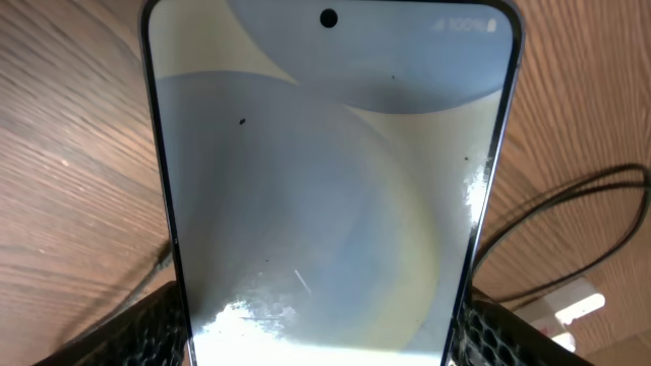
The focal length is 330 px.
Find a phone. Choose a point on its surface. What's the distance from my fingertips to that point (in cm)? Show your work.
Where the fingertips would meet: at (323, 300), depth ≈ 9.5 cm
Phone: at (331, 101), depth ≈ 6.7 cm
Forward = object depth - fingertip depth = 6.7 - 9.5 = -2.8 cm
Right of the fingertips ≈ 0.2 cm
Down from the fingertips ≈ -5.0 cm
Straight-line distance = √(forward² + right² + down²) = √((-2.8)² + 0.2² + (-5.0)²) = 5.7 cm
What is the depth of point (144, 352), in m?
0.071
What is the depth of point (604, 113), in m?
0.231
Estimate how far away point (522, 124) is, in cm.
22.3
